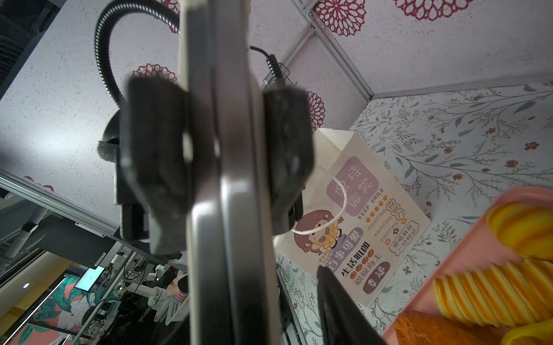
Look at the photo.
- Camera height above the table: 0.435 metres
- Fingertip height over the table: 0.372 metres
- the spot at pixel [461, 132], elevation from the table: 0.000 metres
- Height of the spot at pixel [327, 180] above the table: 0.262 metres
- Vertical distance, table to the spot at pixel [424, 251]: 0.000 metres
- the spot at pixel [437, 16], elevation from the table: 0.180 metres
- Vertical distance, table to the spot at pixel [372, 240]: 0.105 metres
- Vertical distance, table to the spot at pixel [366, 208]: 0.164 metres
